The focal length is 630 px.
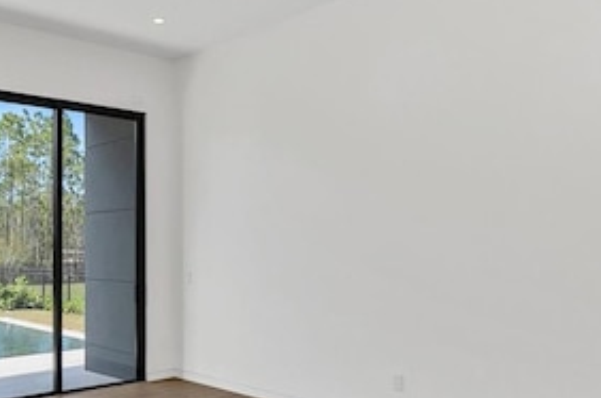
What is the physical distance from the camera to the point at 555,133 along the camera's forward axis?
3736 mm

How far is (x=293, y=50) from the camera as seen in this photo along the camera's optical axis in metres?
5.29

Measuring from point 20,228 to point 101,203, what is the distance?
878 mm

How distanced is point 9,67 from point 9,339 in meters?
2.29

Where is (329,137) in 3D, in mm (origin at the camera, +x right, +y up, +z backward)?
(212, 472, -4951)

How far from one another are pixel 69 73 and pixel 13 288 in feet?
6.42

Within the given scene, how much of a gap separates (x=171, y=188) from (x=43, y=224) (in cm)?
135

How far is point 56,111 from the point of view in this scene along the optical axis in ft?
18.2

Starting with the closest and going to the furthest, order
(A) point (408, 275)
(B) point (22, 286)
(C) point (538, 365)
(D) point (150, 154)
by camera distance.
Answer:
(C) point (538, 365), (A) point (408, 275), (B) point (22, 286), (D) point (150, 154)

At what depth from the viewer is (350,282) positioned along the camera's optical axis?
4.71 meters

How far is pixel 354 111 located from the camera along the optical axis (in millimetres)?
4785

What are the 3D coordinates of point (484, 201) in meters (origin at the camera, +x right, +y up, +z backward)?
(1.14, -0.02, -4.00)

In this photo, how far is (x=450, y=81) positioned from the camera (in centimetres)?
425

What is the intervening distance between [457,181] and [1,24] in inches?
152

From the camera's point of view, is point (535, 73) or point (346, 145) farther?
point (346, 145)

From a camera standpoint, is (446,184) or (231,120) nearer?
(446,184)

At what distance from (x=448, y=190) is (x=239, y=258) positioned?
2175 millimetres

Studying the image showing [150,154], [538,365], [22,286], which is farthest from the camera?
[150,154]

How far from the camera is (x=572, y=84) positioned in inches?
145

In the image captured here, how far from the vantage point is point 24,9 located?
489cm

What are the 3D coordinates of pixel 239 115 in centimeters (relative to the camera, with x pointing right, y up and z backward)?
(-56, 74, -571)

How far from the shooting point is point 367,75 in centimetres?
472

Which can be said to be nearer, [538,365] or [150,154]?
[538,365]
